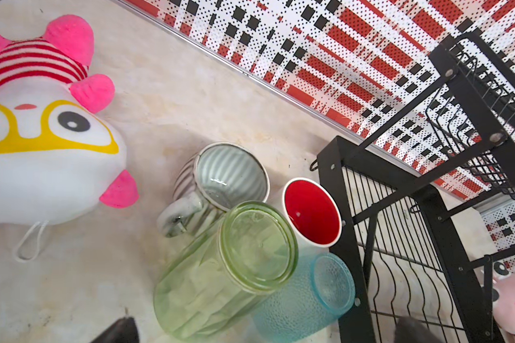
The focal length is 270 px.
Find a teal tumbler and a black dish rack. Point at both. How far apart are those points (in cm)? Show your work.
Teal tumbler: at (314, 298), depth ≈ 24.6 cm
Black dish rack: at (503, 138), depth ≈ 24.0 cm
Difference in the image plane ≈ 21.3 cm
Depth difference = 24.6 - 24.0 = 0.6 cm
Straight-line distance = sqrt(difference in the image plane^2 + depth difference^2) = sqrt(21.3^2 + 0.6^2) = 21.3 cm
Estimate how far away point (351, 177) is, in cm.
51.6
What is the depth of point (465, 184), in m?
0.808
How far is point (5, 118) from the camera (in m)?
0.195
